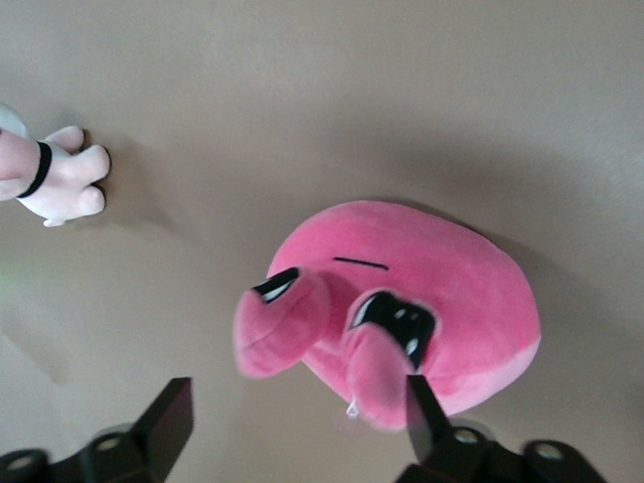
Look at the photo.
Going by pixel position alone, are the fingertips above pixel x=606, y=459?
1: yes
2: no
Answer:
1
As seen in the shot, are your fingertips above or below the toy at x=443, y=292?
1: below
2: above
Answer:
1
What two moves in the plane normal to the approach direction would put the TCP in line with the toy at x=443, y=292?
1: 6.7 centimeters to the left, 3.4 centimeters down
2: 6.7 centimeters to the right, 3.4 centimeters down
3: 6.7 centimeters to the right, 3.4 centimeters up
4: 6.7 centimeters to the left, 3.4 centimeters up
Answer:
3
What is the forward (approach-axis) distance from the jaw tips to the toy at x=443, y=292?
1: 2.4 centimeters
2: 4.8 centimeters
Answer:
1
